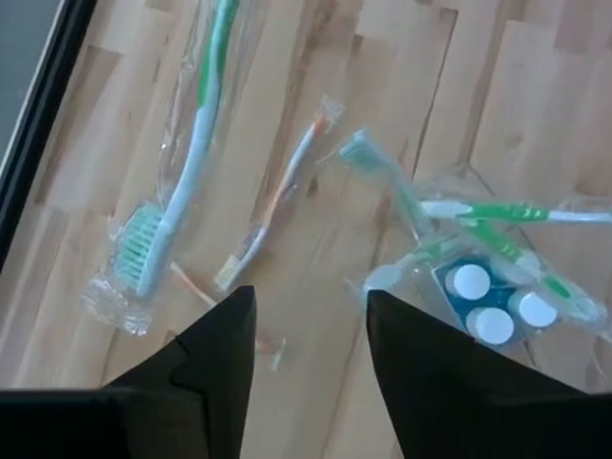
What is the Euclidean distance between the wrapped toothbrush seen at (170, 179) and the small orange-tipped pick seen at (273, 205)?

about 10.5 centimetres

The wrapped toothbrush seen at (170, 179) is less than 92 centimetres from camera, true?

yes

Can you tell how far the small orange-tipped pick seen at (273, 205) is from the camera?

about 37.6 centimetres

please estimate depth for the point at (151, 156)

about 39.3 centimetres

